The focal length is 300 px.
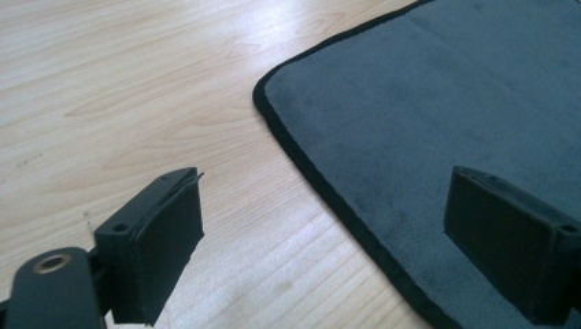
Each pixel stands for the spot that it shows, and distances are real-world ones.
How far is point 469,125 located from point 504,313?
13.1 cm

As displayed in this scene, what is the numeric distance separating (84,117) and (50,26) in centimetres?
11.5

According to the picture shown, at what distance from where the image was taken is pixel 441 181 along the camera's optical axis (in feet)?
0.65

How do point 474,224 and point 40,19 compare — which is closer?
point 474,224

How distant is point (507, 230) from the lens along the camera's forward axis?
0.07m

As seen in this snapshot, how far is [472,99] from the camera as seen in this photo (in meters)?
0.24

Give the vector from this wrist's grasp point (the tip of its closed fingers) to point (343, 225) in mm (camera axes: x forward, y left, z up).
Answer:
(65, -22, -29)

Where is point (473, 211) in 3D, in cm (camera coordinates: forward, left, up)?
(8.6, -5.3, -1.4)

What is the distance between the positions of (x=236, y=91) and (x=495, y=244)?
7.68 inches

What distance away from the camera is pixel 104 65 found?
0.23m

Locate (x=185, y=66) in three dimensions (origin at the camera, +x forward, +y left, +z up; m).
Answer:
(0.239, 0.085, 0.079)

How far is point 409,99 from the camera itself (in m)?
0.24

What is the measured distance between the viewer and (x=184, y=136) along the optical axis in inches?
7.99

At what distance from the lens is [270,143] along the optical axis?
8.11 inches

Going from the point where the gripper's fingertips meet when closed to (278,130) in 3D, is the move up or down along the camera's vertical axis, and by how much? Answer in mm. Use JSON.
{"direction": "up", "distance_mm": 31}

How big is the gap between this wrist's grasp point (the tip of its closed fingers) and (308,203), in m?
0.07

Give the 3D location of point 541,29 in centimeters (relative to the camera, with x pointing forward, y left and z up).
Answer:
(30.7, -26.1, 14.0)

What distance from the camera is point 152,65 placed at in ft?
0.78

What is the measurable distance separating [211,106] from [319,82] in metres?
0.09

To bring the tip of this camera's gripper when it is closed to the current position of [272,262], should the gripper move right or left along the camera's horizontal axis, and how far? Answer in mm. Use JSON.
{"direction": "left", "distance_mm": 20}

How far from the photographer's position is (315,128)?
215mm

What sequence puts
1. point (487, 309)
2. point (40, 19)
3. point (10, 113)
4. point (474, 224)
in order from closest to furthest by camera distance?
point (474, 224) < point (487, 309) < point (10, 113) < point (40, 19)

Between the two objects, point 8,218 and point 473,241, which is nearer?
point 473,241

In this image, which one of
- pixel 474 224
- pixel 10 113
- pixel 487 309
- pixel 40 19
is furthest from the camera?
pixel 40 19

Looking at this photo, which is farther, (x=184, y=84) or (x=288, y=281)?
(x=184, y=84)

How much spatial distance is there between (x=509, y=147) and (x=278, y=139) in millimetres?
170

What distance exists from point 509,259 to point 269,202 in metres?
0.13
